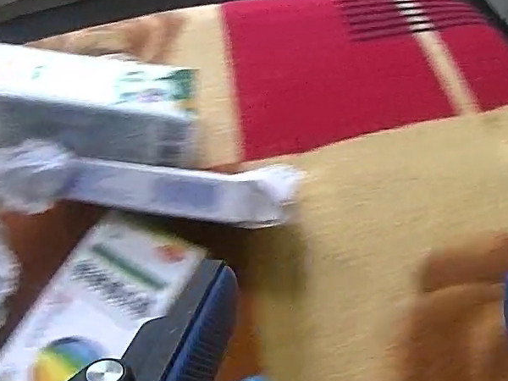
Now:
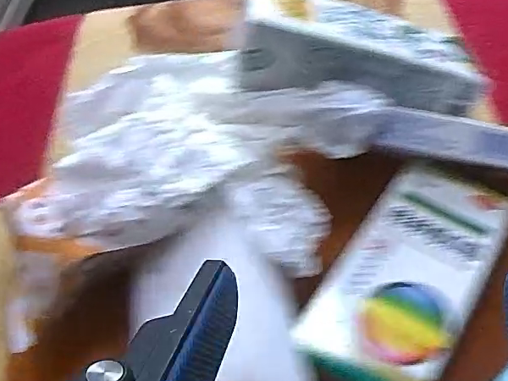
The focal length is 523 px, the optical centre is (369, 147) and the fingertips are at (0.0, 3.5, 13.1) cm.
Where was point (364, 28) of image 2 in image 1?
[71, 79]
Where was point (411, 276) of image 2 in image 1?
[80, 331]
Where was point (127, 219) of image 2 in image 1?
out of view
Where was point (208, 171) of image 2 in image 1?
out of view
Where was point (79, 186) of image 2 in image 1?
out of view
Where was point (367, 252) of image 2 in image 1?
[48, 307]
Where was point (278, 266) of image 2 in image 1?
out of view
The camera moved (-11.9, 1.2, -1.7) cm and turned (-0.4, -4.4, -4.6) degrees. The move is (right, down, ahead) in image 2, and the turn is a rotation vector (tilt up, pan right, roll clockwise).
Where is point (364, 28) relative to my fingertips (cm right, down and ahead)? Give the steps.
Match in image 1: (71, 79)
Lens distortion: too large to triangulate
Depth by eye: about 24.2 cm
Right of the camera = (x - centre x) * depth / focal length = (364 - 369) * 24.2 / 523 = -0.2 cm
Down from the camera = (y - centre y) * depth / focal length = (28 - 147) * 24.2 / 523 = -5.5 cm
Offset = (right, down, depth) - fingertips = (-0.2, -5.5, 24.2) - (0.0, 3.5, 13.1) = (-0.2, -9.0, 11.1) cm
If I closed now, would that point be between the fingertips? no
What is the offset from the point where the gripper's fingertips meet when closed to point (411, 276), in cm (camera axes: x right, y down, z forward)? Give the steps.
Match in image 1: (80, 331)
Lens distortion: too large to triangulate
Depth by eye: about 19.6 cm
Right of the camera: about 1.6 cm
Down from the camera: about 5.0 cm
Offset = (right, down, depth) - fingertips = (1.6, 5.0, 19.6) - (0.0, 3.5, 13.1) = (1.6, 1.5, 6.5) cm
If I closed now, would that point be between the fingertips? no
